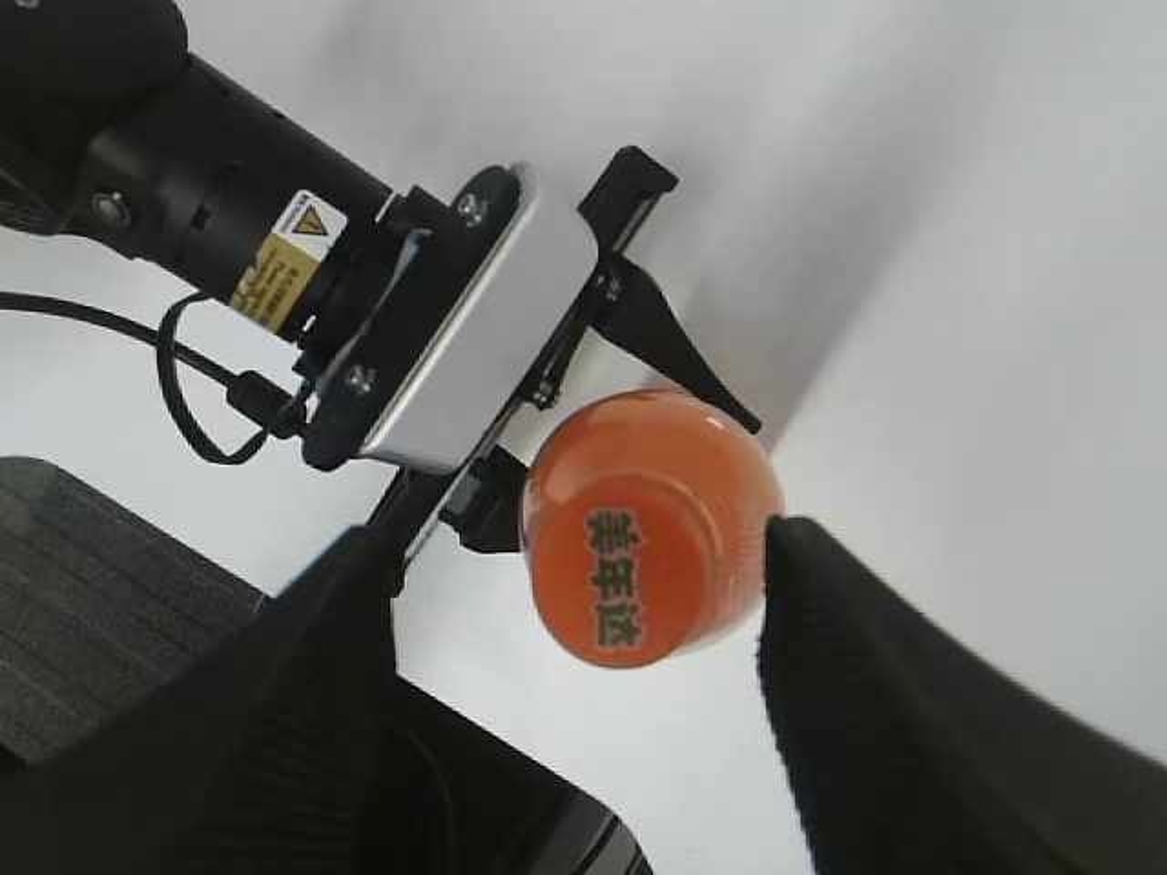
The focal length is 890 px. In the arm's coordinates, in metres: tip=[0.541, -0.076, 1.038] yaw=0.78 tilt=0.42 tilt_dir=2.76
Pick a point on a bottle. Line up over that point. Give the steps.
Bottle: at (650, 496)
Where the gripper would land: (597, 562)
Gap right in the picture ≈ 0.008 m
Gap up in the picture ≈ 0.009 m
Picture right, in the arm's axes = (cos(yaw), sin(yaw)) = (cos(0.78), sin(0.78)) = (0.711, 0.703)
Picture up, in the arm's axes = (-sin(yaw), cos(yaw)) = (-0.703, 0.711)
Move = gap right · picture right + gap up · picture up = 0.008 · (0.711, 0.703) + 0.009 · (-0.703, 0.711) = (-0.001, 0.012) m
Target = tip + move = (0.541, -0.076) + (-0.001, 0.012) = (0.540, -0.064) m
Distance to move = √((-0.001)² + 0.012²) = 0.012 m
Lined up before moving (within 0.02 m)? 0.012 < 0.02, so yes
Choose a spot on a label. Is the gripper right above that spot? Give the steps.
Label: at (310, 226)
Where the gripper would land: (597, 562)
Gap right in the picture ≈ -0.089 m
Gap up in the picture ≈ 0.067 m
Picture right, in the arm's axes = (cos(yaw), sin(yaw)) = (cos(0.78), sin(0.78)) = (0.711, 0.703)
Picture up, in the arm's axes = (-sin(yaw), cos(yaw)) = (-0.703, 0.711)
Move = gap right · picture right + gap up · picture up = -0.089 · (0.711, 0.703) + 0.067 · (-0.703, 0.711) = (-0.110, -0.015) m
Target = tip + move = (0.541, -0.076) + (-0.110, -0.015) = (0.431, -0.091) m
Distance to move = √((-0.110)² + (-0.015)²) = 0.111 m
Lined up (within 0.02 m)? 0.111 ≥ 0.02, so no
